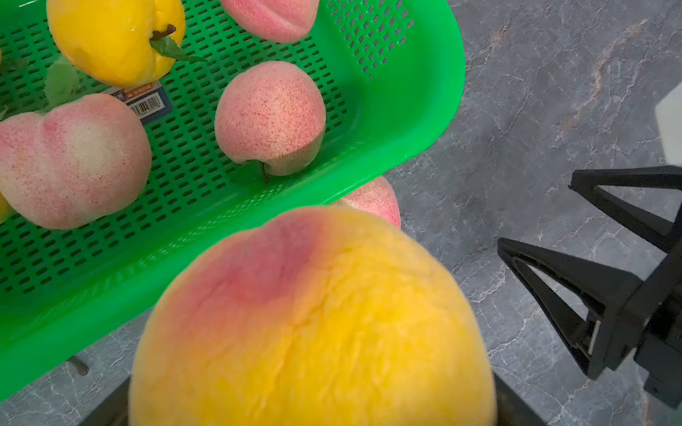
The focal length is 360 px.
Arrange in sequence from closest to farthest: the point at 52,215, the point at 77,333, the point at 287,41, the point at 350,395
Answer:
1. the point at 350,395
2. the point at 77,333
3. the point at 52,215
4. the point at 287,41

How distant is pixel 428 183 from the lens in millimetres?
312

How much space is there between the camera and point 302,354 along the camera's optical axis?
0.067m

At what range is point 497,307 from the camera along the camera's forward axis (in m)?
0.319

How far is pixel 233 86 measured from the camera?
20.9cm

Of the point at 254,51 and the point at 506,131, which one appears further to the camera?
the point at 506,131

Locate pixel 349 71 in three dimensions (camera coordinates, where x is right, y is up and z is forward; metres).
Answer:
(0.006, 0.111, 0.292)

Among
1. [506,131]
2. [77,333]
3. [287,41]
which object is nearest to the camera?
[77,333]

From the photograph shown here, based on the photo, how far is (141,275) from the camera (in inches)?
6.49

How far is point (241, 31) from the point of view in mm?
276

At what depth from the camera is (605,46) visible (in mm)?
378

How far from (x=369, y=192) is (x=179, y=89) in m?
0.162

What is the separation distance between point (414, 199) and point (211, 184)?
16.5cm

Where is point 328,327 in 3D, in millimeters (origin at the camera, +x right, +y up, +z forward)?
(-3, -20, 69)

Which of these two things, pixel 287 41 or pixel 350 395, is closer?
pixel 350 395

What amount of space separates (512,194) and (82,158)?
1.070 ft

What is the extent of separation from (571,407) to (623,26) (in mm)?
353

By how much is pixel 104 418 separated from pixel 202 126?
219 mm

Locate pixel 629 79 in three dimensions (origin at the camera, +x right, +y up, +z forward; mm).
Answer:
(290, 129, 382)

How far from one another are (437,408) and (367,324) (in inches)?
0.70

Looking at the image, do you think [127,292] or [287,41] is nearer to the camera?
[127,292]

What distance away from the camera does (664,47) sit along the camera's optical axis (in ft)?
1.310

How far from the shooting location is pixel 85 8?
18.5 cm
